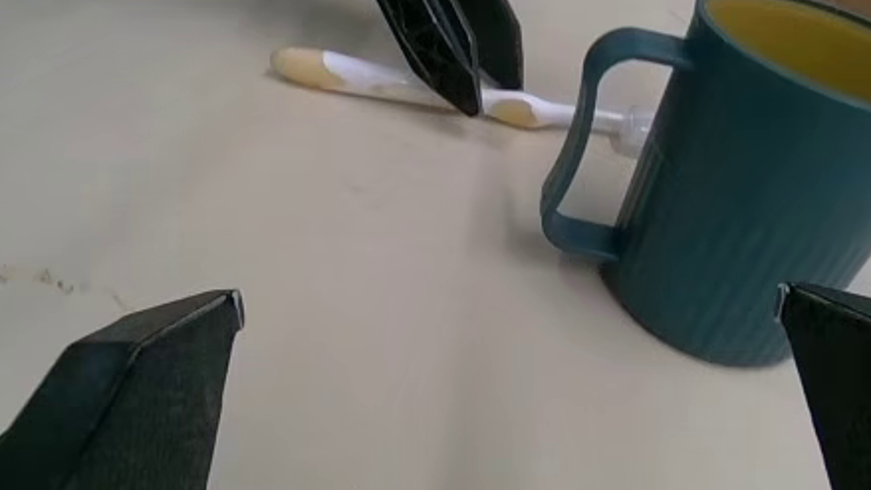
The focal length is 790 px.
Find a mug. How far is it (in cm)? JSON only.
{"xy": [806, 120], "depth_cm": 19.0}
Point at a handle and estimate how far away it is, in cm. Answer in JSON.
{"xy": [586, 239], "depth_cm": 25.0}
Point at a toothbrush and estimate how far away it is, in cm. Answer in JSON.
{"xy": [326, 70], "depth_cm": 31.5}
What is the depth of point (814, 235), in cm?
20.9
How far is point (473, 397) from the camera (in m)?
0.219
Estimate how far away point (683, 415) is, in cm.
23.0
